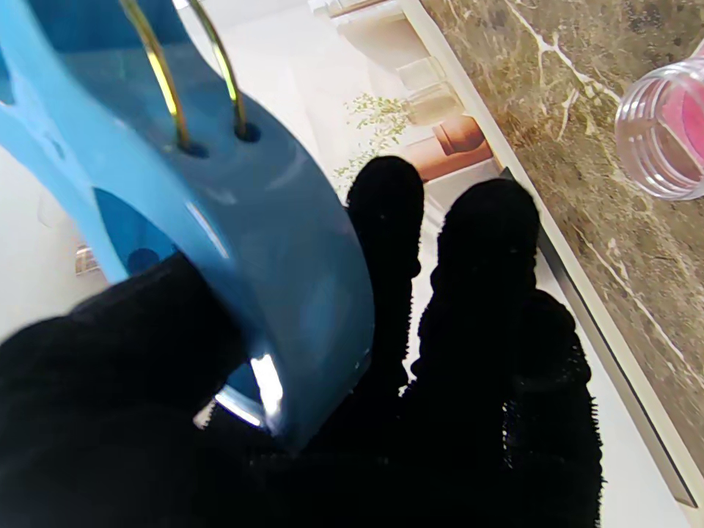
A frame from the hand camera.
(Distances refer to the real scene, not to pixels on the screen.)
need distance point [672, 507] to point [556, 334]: Roughly 57cm
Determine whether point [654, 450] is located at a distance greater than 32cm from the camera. Yep
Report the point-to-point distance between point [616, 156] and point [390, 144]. Roughly 42cm
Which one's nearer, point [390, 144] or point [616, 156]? Point [616, 156]
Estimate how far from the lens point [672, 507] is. Roughly 49cm
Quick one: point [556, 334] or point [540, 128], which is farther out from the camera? Point [540, 128]
